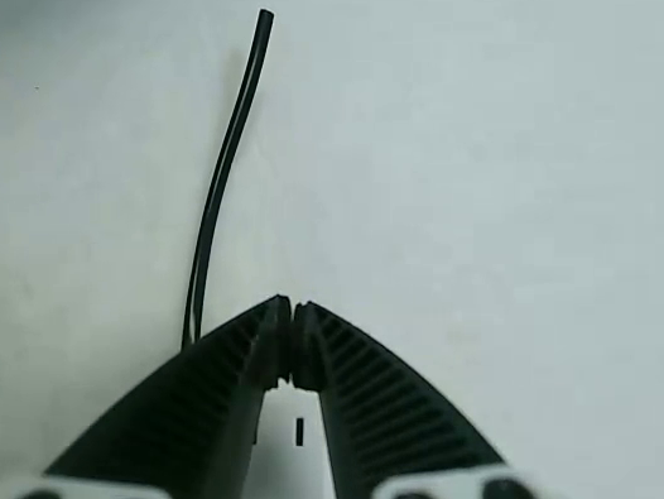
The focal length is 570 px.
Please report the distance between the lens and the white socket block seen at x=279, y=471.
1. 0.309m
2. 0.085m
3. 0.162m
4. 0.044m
3
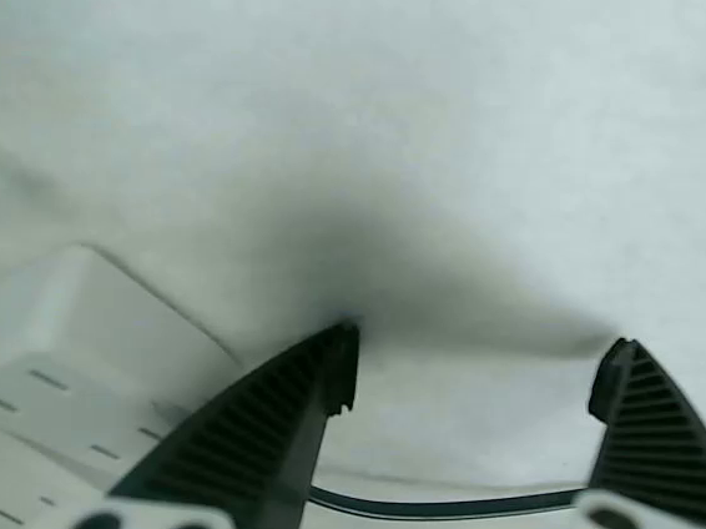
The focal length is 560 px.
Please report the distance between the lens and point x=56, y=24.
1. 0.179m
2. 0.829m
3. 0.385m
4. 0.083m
4
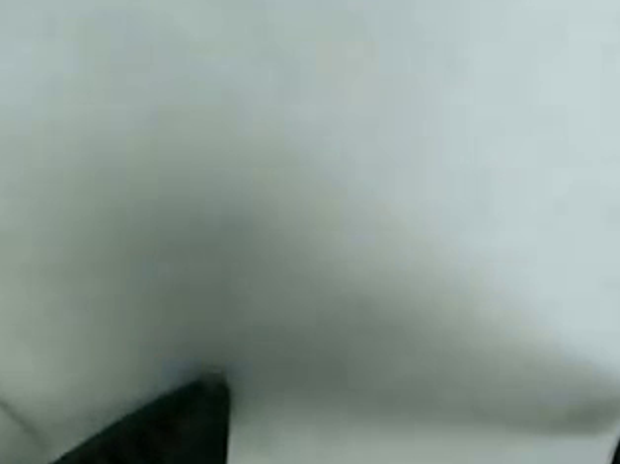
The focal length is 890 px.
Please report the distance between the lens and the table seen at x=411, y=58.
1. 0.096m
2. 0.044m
1
